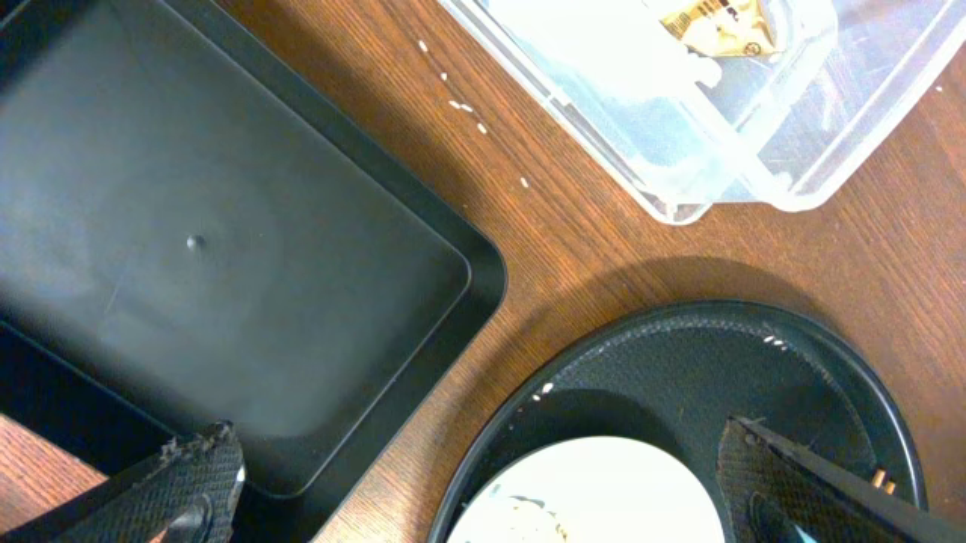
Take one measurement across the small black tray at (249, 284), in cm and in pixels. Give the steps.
Actual span: about 19.3 cm
Edge pixels: (36, 430), (311, 88)
Span in the image = sqrt((311 - 36)^2 + (430 - 88)^2) = 439 px
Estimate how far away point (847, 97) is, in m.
0.249
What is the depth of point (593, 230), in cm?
30.1
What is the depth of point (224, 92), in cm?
24.7
